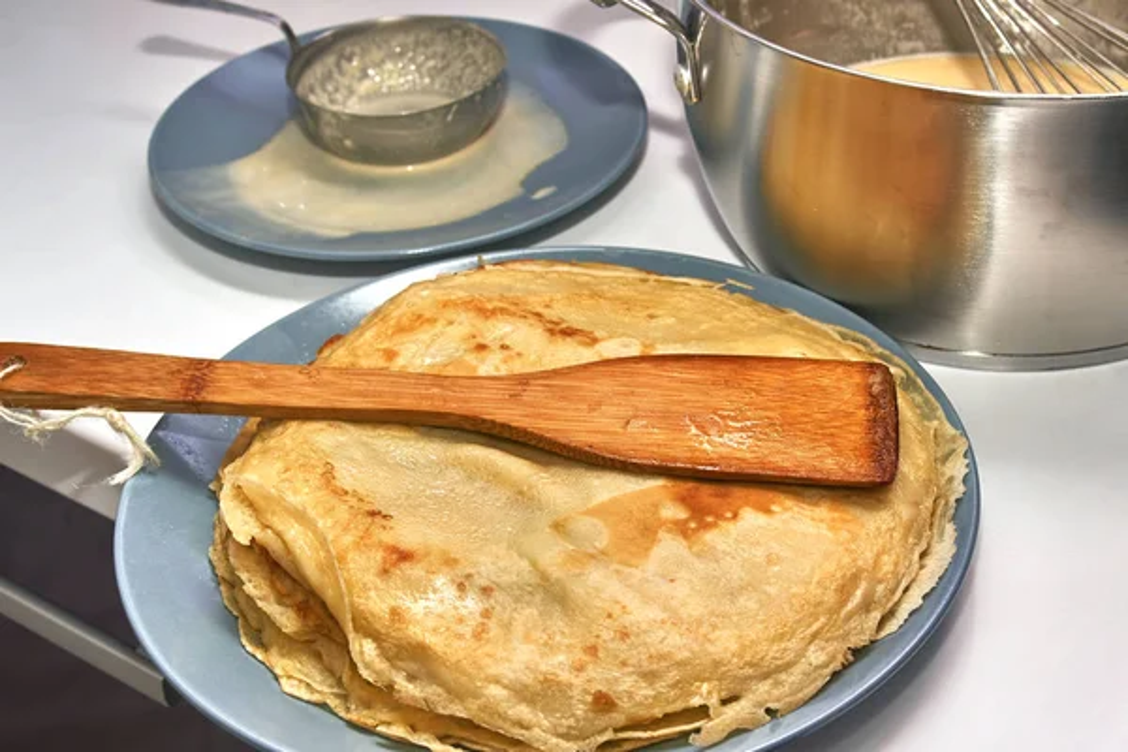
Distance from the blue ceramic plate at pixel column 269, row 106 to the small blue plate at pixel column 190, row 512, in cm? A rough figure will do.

approx. 32 centimetres

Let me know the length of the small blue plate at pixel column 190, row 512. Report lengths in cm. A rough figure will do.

approx. 26 centimetres

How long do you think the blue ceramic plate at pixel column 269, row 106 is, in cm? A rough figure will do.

approx. 22 centimetres

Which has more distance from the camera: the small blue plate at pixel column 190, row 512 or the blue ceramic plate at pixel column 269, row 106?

the blue ceramic plate

